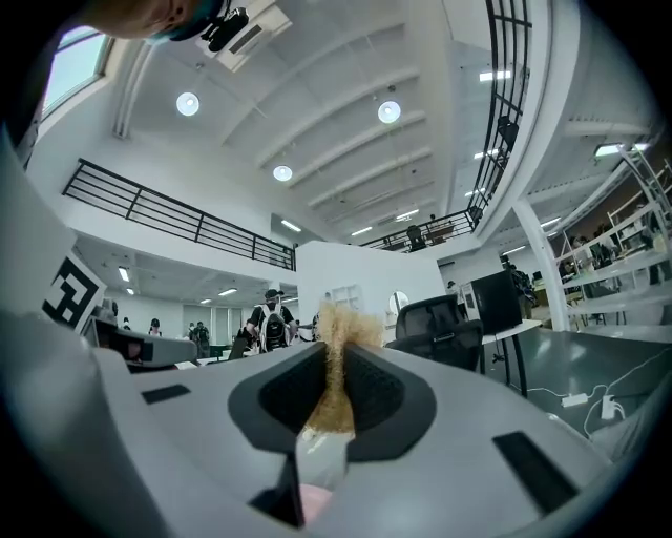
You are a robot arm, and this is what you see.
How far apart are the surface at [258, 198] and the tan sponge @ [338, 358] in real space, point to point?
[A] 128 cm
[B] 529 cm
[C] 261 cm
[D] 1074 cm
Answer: B
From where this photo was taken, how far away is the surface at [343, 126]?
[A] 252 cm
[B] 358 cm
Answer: B
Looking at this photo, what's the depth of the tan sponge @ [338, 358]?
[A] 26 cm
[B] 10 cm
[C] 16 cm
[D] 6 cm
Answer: B
